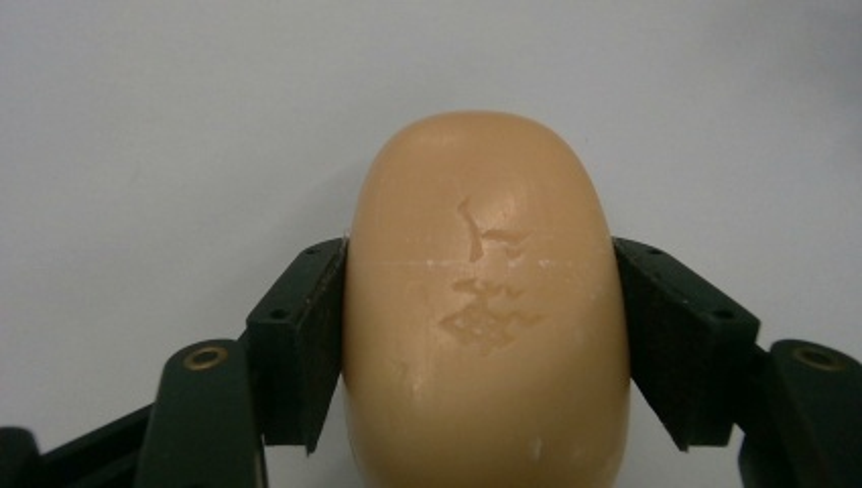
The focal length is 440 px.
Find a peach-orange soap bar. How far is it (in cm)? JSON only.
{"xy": [486, 350], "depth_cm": 6.7}
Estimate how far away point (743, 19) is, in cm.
19.5
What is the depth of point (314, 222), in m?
0.15
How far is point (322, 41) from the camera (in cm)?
18.8
